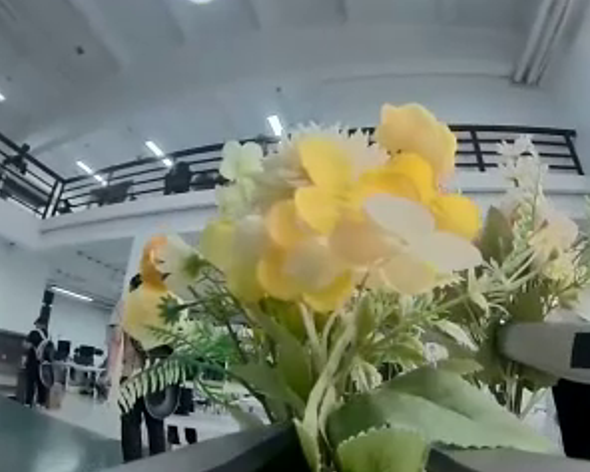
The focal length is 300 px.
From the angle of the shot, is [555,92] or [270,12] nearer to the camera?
[555,92]

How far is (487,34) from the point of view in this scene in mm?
3593

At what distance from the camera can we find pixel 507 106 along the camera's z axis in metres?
3.203

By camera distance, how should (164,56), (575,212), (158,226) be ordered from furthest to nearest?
(164,56) > (158,226) > (575,212)

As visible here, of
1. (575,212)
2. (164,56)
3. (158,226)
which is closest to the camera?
(575,212)

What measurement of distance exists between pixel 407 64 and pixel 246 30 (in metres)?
2.670

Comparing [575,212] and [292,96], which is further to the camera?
[292,96]

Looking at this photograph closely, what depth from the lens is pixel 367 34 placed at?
4.232 meters

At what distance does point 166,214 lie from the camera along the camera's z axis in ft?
11.167

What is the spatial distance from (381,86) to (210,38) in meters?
3.035

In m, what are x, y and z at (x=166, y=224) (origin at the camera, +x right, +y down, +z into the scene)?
(-1.464, -0.154, 3.363)

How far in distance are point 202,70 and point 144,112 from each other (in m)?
1.380

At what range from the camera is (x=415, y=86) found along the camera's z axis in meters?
3.771

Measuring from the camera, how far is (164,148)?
21.582ft

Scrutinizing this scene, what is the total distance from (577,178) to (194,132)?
21.445 feet

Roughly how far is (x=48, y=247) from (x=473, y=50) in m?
6.818

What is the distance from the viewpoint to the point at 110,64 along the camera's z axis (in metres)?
4.932

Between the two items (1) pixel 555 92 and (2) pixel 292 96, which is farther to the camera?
(2) pixel 292 96

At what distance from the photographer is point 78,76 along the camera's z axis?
506.1cm

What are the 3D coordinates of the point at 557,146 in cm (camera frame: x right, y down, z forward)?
(296.0, -113.8, 270.4)

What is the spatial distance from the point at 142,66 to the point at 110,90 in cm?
84.6

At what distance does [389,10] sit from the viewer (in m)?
3.865

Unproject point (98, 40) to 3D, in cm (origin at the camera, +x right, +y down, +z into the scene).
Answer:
(-345.9, -347.0, 447.3)
